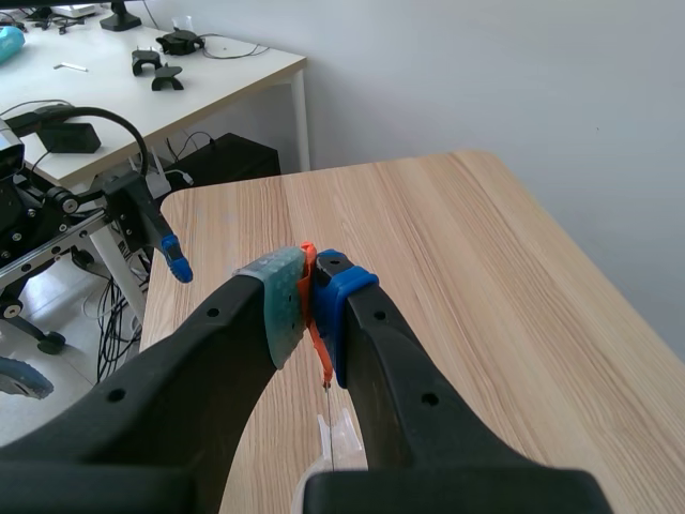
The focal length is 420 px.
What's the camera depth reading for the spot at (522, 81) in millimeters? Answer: 852 millimeters
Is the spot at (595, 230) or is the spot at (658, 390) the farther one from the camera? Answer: the spot at (595, 230)
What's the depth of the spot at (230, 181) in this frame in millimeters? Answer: 1163 millimeters
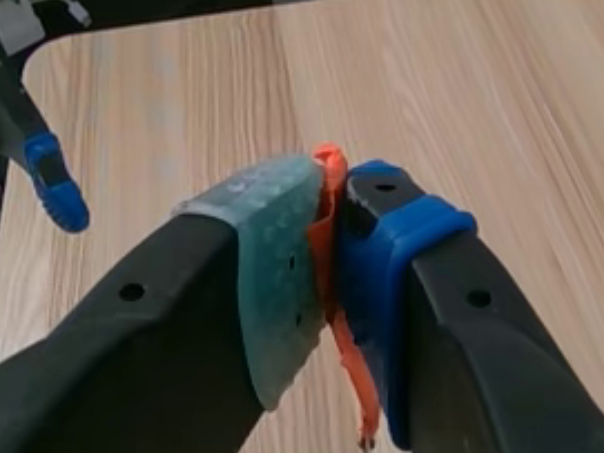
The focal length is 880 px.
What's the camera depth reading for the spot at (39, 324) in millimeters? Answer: 542 millimeters
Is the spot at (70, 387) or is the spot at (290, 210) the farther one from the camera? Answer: the spot at (290, 210)
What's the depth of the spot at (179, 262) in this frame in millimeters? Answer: 97 millimeters
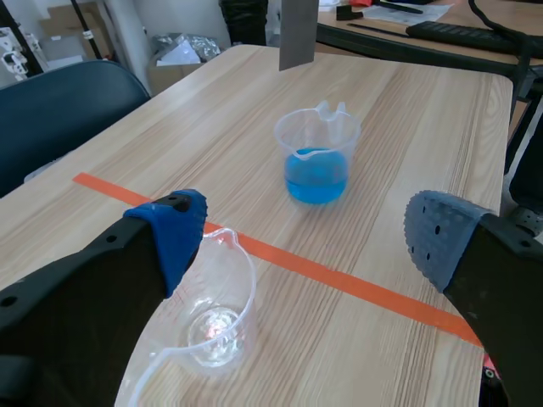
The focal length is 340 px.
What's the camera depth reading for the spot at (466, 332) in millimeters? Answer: 280 millimeters
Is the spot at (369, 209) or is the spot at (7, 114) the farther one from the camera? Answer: the spot at (7, 114)
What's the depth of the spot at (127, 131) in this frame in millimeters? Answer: 571 millimeters
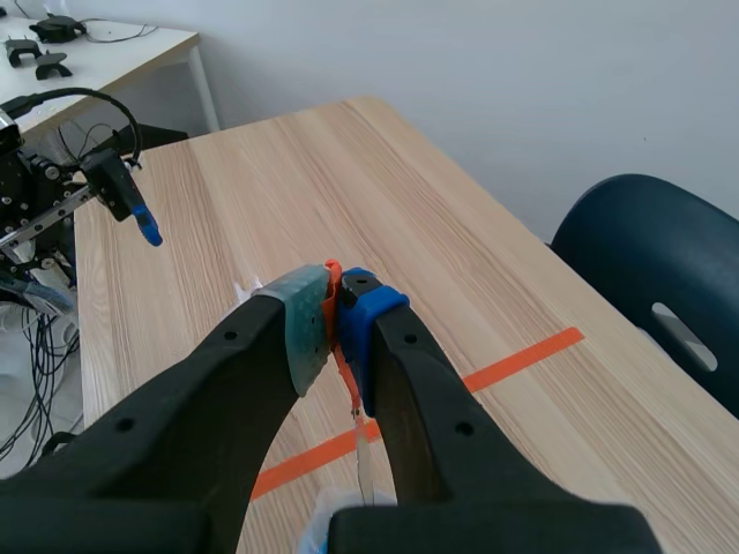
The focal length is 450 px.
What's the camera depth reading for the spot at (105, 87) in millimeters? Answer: 1009 millimeters
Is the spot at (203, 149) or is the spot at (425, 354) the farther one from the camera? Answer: the spot at (203, 149)
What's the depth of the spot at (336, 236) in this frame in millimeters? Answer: 660 millimeters
